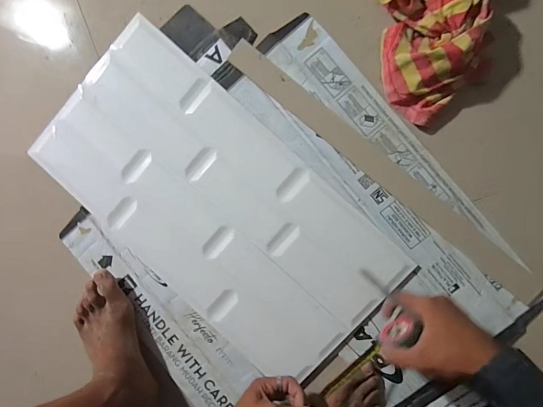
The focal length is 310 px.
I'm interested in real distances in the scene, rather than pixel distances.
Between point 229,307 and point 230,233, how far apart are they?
0.12m

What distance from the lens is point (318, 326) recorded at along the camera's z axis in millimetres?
496

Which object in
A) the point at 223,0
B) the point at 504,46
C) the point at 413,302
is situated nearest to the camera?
the point at 413,302

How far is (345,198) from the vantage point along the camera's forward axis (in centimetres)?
49.9

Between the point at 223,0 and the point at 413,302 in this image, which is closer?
the point at 413,302

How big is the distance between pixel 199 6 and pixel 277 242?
403 mm

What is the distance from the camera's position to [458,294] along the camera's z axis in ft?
1.63

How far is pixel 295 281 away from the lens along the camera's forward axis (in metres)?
0.50

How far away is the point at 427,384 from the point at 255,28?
2.082 ft

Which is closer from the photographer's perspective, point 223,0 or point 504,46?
point 504,46

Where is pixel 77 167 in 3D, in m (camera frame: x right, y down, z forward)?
(-0.327, -0.060, 0.510)

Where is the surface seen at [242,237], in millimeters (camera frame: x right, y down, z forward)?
(-49, 57, 501)

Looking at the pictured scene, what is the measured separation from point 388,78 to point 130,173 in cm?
43.0

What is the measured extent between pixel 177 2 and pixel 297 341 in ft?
1.93

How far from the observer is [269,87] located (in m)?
0.50

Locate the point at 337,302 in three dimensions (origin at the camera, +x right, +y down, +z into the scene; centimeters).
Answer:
(10.4, 15.9, 49.1)

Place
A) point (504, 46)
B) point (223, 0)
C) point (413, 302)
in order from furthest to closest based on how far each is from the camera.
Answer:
point (223, 0) > point (504, 46) > point (413, 302)

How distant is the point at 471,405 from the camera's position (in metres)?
0.48

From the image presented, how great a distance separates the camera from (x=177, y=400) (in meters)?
0.50

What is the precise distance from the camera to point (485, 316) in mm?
491

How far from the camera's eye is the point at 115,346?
451mm

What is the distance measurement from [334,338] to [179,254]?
0.946ft
